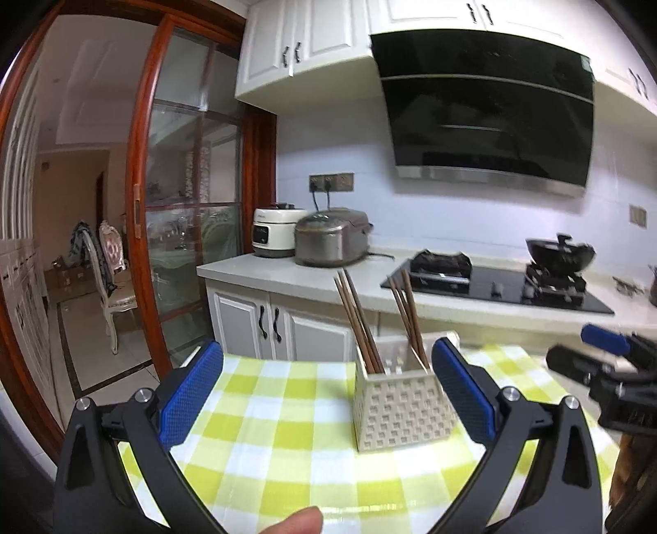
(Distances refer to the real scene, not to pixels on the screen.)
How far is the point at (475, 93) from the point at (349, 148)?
700 millimetres
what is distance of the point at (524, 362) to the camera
436 millimetres
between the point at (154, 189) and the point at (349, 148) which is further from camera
the point at (349, 148)
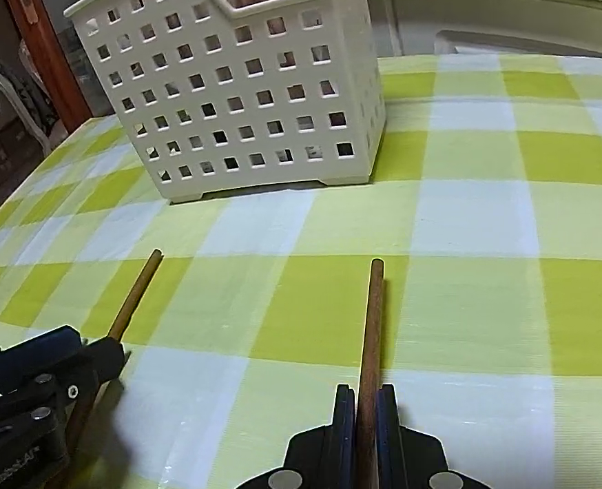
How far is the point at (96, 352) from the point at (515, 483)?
168 millimetres
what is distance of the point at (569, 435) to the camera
103 millimetres
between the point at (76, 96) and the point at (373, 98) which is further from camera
the point at (76, 96)
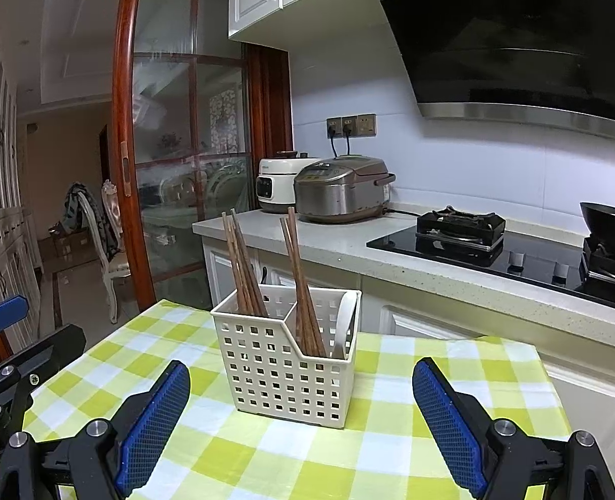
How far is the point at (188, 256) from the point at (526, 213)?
1412 millimetres
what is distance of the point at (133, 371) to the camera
432 millimetres
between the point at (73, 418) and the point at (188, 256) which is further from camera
the point at (188, 256)
